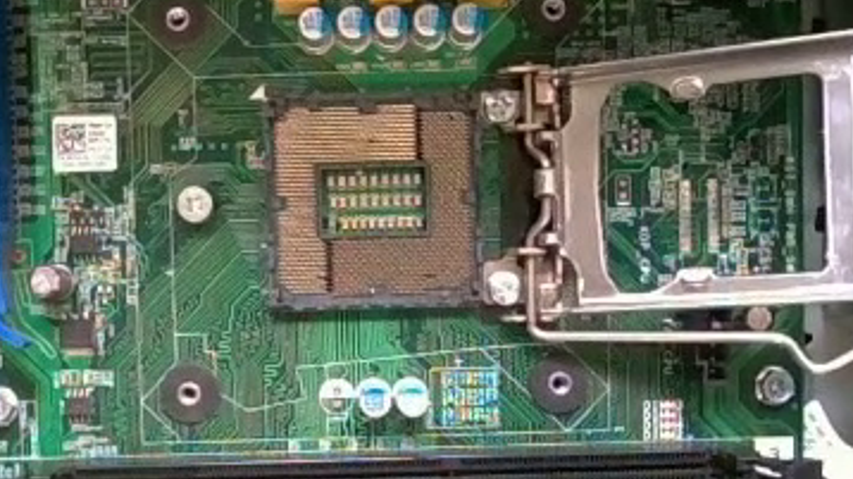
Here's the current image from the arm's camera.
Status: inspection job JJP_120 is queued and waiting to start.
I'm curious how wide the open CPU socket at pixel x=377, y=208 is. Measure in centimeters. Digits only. 4.0
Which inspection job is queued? JJP_120
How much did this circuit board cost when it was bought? The photo can't tell me that.
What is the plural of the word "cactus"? Cacti or cactuses
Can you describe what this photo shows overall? This is a view looking down on a green computer circuit board with a square socket near the middle. A silver metal frame and a bent wire lever are on the right, and small round capacitors, screws and a white label are spread around the board. A long black slot runs along the bottom edge.
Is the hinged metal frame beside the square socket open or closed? The metal frame is swung open to the right.
